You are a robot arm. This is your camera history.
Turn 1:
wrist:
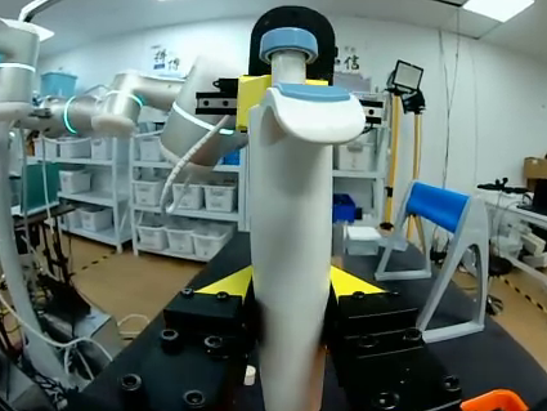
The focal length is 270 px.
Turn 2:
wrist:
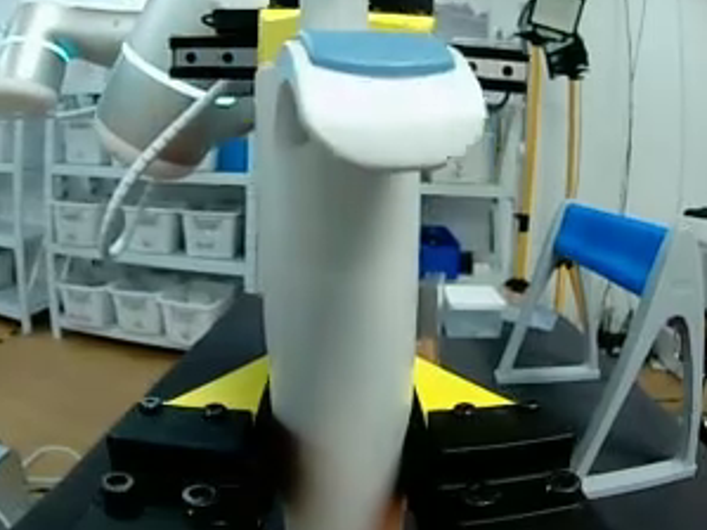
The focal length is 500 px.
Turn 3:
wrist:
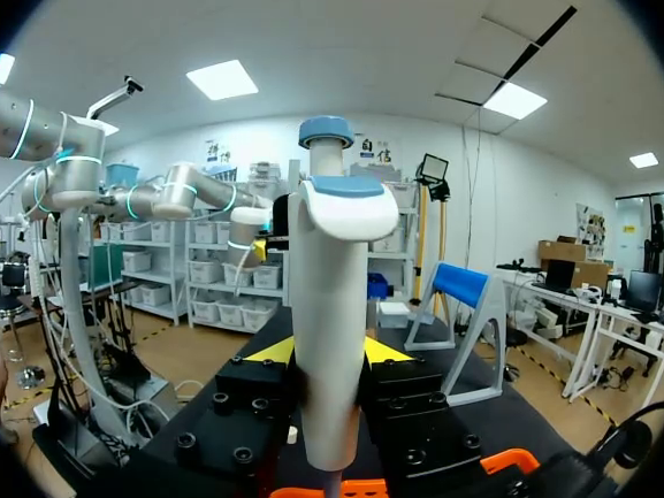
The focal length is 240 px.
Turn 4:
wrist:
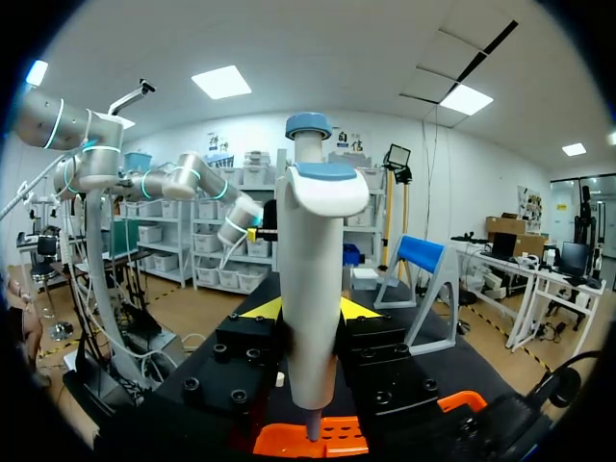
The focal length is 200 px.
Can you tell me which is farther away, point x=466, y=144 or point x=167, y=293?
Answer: Point x=466, y=144.
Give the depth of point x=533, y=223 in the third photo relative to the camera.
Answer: 2.54 m.
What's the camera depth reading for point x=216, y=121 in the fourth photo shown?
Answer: 2.76 m.
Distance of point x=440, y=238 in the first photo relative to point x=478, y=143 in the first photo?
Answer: 1.17 m.
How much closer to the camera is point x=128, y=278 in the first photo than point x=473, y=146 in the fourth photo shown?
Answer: 0.42 m.
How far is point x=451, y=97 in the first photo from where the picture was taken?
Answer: 2.33 m.
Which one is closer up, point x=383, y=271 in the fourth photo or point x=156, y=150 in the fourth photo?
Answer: Point x=383, y=271 in the fourth photo.
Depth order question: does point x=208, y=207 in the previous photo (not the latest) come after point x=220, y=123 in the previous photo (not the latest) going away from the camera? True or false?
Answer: False.
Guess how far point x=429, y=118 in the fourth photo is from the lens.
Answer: 2.42 m.
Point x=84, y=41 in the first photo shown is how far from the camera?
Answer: 2.71 m.
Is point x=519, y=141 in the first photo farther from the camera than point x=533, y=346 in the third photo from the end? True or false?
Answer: True.
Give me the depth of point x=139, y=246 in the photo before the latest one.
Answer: 2.78 m.
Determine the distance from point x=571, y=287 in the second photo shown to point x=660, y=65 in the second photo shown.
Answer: 1.48 m.
